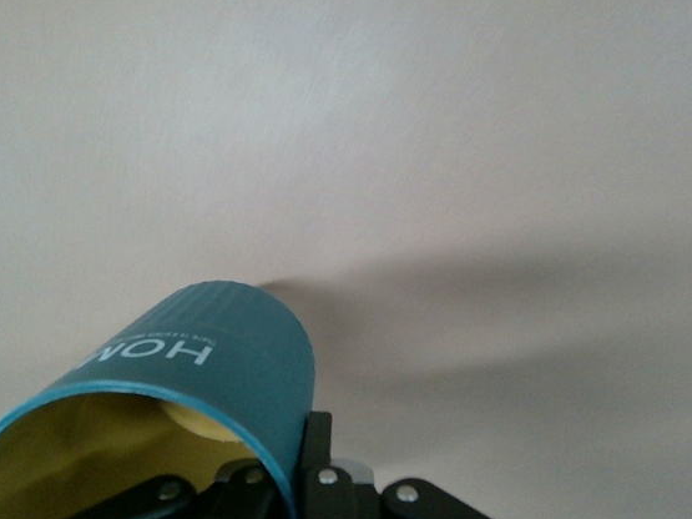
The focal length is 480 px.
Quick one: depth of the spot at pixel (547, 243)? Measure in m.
~0.238 m
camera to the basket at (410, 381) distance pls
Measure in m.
Basket not visible
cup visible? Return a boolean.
True
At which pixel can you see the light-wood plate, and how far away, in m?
No light-wood plate in this image
